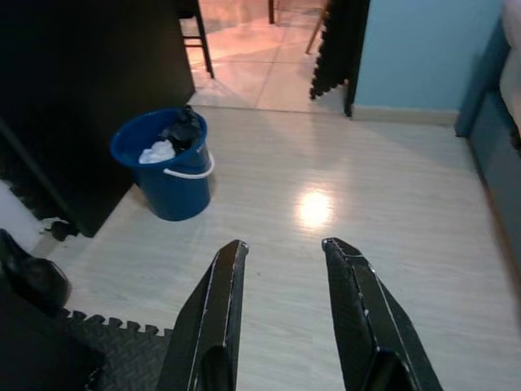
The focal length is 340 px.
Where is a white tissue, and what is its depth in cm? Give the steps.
Pixel: (161, 151)
Opposite edges: (139, 157), (172, 147)
Apparent span = sqrt((172 - 139)^2 + (157 - 147)^2) = 34 px
Physical span ≈ 11.5 cm
Depth = focal length * physical span / apparent span = 340 * 11.5 / 34 = 115.0 cm
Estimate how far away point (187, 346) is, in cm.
6.9
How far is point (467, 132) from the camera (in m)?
1.279
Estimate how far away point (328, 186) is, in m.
1.183
